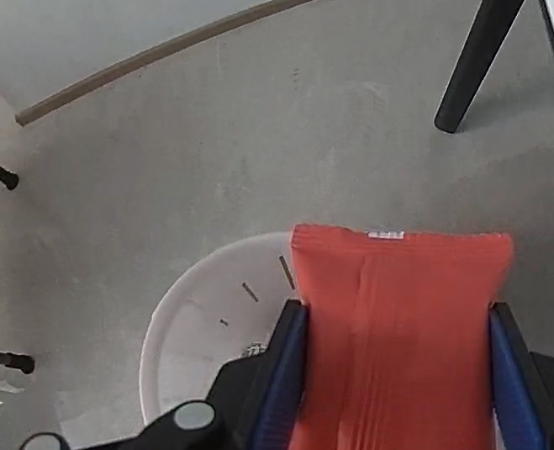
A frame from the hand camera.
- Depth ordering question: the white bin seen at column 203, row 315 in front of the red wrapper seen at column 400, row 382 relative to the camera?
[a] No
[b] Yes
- a
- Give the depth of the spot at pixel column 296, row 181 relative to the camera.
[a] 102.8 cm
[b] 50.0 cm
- a
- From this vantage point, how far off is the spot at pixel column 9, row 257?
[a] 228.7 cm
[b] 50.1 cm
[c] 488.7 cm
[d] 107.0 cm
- d
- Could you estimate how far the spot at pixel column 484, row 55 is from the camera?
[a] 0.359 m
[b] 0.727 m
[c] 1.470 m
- b
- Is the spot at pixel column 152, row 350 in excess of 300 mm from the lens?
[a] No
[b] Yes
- b
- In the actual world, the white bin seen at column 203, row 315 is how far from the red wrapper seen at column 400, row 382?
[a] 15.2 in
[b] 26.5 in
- a
